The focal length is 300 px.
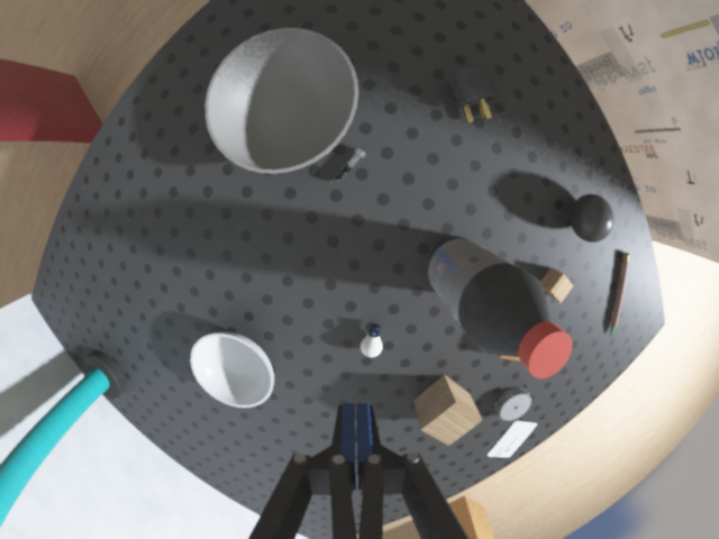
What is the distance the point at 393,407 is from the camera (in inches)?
14.39

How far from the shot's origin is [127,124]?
0.842 ft

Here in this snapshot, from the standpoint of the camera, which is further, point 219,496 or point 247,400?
point 219,496

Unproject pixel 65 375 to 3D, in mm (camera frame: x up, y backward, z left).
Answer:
(-190, -323, 526)

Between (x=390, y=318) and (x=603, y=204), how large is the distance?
0.906ft

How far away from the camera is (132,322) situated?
33.0 centimetres

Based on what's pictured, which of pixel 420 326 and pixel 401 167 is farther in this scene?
pixel 420 326

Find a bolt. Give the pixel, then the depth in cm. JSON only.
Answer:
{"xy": [351, 163], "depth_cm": 27.2}

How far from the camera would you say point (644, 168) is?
0.41m

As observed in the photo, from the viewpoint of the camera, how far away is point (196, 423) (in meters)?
0.38

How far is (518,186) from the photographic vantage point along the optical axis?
28.8 cm

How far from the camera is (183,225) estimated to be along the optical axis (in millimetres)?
295

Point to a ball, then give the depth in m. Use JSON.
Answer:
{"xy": [591, 218], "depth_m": 0.249}

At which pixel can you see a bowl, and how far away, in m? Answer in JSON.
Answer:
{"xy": [233, 368], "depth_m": 0.342}

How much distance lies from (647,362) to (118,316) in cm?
241.3

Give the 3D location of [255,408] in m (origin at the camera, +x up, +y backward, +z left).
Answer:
(-0.192, -0.366, 0.144)

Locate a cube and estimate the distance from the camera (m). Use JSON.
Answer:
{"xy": [446, 411], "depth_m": 0.303}

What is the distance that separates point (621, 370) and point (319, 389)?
52.8 centimetres

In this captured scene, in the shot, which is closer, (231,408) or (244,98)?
(244,98)

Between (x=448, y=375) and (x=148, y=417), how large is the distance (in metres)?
0.49

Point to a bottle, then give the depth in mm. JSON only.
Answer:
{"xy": [498, 304], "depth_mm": 170}

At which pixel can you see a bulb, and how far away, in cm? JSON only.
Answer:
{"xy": [372, 341], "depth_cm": 31.4}

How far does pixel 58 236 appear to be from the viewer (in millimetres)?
291
